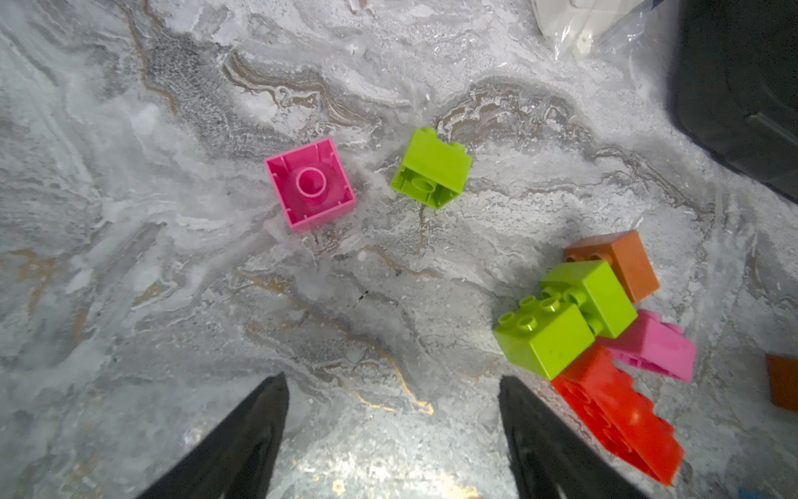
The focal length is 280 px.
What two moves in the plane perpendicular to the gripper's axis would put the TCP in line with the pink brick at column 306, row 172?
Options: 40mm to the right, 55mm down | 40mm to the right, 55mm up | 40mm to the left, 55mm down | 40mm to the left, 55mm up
40mm to the left, 55mm up
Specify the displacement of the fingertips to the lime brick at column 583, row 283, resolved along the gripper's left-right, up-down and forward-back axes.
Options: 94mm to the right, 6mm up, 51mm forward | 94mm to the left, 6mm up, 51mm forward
94mm to the right, 6mm up, 51mm forward
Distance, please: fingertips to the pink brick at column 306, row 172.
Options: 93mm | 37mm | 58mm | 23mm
93mm
